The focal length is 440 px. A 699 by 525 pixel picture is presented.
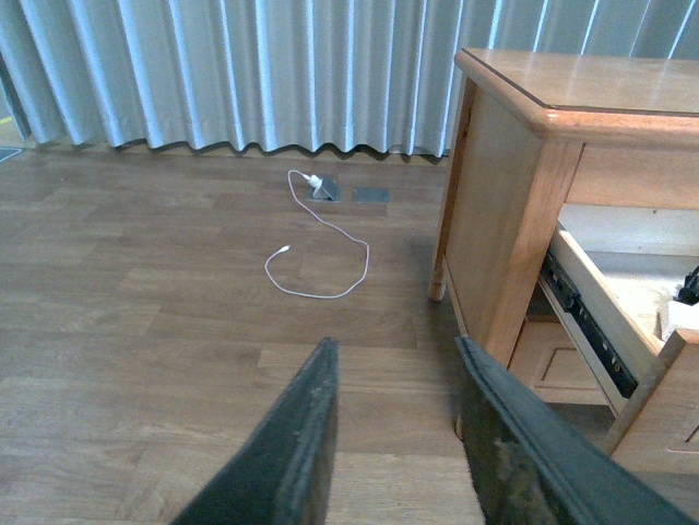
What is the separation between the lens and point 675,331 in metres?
0.279

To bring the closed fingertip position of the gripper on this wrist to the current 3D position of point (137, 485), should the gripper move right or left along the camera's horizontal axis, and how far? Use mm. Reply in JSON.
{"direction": "left", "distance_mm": 313}

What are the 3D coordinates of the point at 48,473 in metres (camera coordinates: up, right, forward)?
(-0.298, -0.440, 0.632)

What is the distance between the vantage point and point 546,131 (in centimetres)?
38.2

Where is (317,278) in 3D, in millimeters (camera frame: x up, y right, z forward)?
(-22, -78, 1068)

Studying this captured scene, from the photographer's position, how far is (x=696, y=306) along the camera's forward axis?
0.463 m

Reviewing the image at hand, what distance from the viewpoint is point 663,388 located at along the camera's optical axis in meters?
0.297

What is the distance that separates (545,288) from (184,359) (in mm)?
656

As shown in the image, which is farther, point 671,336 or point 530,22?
point 530,22

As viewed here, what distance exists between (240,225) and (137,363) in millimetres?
573

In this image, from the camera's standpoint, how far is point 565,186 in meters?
0.421

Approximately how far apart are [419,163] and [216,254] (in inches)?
39.88

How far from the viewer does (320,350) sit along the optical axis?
9.2cm

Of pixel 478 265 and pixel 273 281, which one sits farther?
pixel 273 281

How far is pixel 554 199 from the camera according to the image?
0.429 metres

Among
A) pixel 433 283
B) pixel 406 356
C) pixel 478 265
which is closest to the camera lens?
pixel 478 265

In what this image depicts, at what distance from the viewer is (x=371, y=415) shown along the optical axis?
729mm

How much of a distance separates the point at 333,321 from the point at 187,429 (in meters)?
0.360

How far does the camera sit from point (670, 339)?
0.933ft

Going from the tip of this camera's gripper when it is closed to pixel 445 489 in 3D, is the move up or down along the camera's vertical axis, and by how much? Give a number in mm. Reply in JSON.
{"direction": "down", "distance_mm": 293}

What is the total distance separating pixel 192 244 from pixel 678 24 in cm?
177.2

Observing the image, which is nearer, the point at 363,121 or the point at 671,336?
the point at 671,336

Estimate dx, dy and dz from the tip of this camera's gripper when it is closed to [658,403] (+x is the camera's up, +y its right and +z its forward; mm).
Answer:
(-74, 210, 205)

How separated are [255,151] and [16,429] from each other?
1417mm

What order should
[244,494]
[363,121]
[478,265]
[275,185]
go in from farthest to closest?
[363,121] → [275,185] → [478,265] → [244,494]

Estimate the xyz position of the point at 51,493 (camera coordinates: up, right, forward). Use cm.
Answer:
(-31.5, -41.8, 60.7)

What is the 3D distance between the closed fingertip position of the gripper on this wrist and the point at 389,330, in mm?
821
